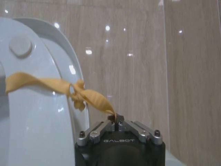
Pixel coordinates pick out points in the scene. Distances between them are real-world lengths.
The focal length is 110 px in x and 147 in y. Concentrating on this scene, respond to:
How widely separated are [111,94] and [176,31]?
13.89 inches

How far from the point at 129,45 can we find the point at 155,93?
19.7cm

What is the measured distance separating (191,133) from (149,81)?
0.680 ft

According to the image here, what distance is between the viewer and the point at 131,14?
1.783ft

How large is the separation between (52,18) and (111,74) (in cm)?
35.3

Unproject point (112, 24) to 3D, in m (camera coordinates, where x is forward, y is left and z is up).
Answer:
(0.535, -0.004, 0.217)

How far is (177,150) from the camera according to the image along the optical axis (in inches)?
16.66

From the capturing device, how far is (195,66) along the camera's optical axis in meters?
0.38

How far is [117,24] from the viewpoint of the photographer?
534mm

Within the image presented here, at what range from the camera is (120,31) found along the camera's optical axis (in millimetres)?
527

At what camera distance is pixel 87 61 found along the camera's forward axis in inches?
19.69

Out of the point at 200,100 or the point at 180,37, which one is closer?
the point at 200,100

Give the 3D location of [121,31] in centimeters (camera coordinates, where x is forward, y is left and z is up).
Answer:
(52.8, -4.3, 18.9)

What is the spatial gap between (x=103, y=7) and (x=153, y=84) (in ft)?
1.21

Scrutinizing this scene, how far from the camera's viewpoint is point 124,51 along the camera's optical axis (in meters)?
0.51

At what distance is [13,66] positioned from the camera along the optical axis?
187mm

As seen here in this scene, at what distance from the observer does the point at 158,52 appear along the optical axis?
1.653 feet

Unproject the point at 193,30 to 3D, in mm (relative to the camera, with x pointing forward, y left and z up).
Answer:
(389, -289, 141)

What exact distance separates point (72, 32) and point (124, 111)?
0.37 meters

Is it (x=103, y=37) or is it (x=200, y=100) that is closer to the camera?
(x=200, y=100)

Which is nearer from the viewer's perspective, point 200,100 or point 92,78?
point 200,100
